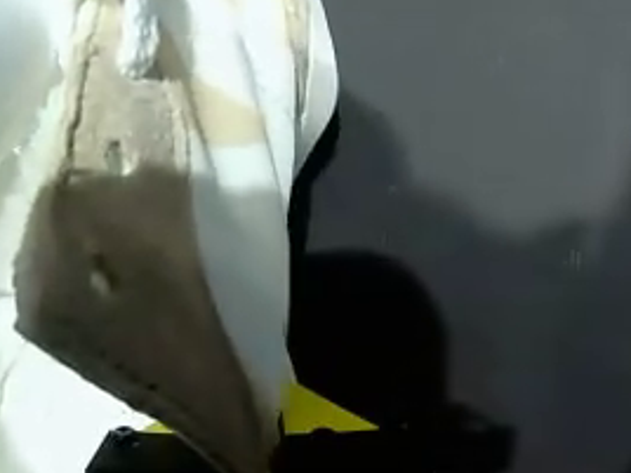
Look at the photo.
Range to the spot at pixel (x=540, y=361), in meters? ~0.170 m.
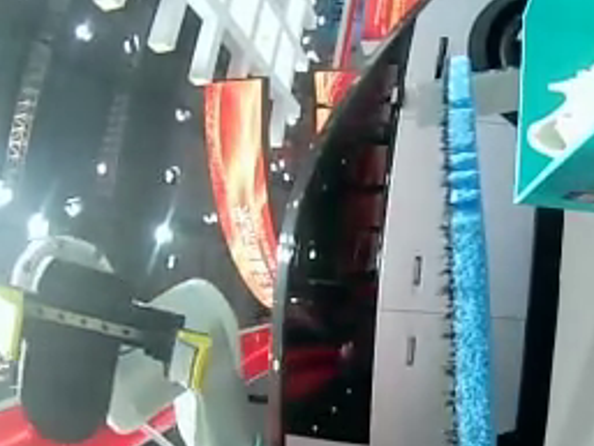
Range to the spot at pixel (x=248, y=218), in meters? ~6.332 m.
